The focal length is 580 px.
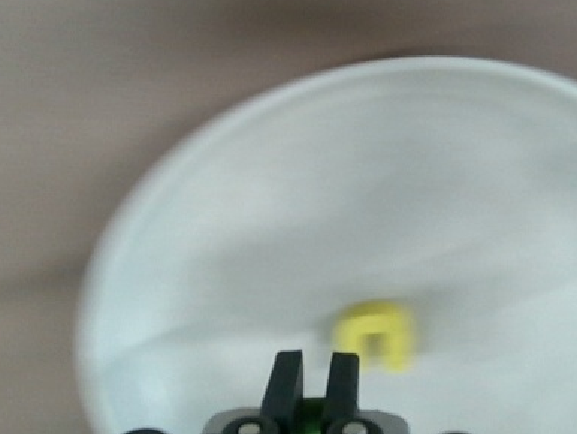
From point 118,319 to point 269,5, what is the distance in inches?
4.08

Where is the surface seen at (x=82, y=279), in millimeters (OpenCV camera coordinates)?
(-66, 20, 199)

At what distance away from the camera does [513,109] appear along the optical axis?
0.16 meters

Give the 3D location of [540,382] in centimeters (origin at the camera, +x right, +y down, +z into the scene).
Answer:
(9.2, 6.0, 20.5)

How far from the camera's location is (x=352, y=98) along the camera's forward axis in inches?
6.23

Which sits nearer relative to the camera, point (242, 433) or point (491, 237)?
point (242, 433)

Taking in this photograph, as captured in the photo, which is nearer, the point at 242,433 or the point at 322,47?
the point at 242,433

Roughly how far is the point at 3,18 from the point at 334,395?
132mm

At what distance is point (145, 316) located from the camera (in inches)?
7.50

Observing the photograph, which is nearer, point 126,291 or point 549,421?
point 126,291

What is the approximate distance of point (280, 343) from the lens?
203 mm

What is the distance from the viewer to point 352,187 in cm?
17.6

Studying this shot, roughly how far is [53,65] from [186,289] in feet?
0.25

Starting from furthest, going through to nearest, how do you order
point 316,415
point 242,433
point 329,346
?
point 329,346 → point 316,415 → point 242,433

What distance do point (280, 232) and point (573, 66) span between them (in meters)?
0.10

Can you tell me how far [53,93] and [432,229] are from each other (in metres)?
0.12

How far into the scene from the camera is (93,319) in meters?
0.18

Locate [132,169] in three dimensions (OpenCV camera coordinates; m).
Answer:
(-0.047, -0.014, 0.181)

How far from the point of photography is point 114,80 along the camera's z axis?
0.17 meters

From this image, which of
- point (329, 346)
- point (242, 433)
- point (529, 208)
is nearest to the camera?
point (242, 433)

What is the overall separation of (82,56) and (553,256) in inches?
6.15

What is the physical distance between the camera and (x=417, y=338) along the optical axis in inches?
7.87

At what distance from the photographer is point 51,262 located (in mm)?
197
